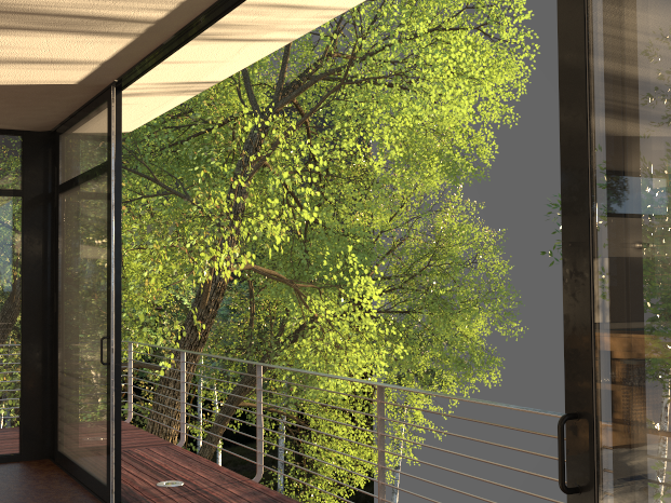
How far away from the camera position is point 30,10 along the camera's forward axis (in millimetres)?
3778

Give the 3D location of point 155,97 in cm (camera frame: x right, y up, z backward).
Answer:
(-123, 105, -655)

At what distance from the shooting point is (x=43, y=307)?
7314 millimetres

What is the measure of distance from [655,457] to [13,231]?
623 cm

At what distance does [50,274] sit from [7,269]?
0.31m

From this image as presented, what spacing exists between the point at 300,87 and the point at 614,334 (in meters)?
12.4

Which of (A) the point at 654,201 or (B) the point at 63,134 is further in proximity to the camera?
(B) the point at 63,134

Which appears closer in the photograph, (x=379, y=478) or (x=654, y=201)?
(x=654, y=201)

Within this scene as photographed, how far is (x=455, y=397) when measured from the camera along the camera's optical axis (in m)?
4.29

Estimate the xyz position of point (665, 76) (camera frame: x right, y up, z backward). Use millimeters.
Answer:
(631, 336, -1808)

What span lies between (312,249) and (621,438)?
13273 millimetres

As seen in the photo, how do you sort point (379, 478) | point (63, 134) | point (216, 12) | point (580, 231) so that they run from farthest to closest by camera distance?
point (63, 134) > point (379, 478) > point (216, 12) > point (580, 231)

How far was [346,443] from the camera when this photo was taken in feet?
64.0

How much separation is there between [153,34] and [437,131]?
11691 millimetres

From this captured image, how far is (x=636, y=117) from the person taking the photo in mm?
1873

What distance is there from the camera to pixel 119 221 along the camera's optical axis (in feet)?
18.9

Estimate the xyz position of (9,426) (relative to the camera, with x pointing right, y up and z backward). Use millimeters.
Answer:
(-2422, -1303, -7175)

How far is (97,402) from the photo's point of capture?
5936 mm

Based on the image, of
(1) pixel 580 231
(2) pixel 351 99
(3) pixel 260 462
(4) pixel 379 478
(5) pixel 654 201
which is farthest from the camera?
(2) pixel 351 99

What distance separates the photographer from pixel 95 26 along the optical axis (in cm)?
420

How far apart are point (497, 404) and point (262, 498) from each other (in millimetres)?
2243

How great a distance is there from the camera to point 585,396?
6.54 ft
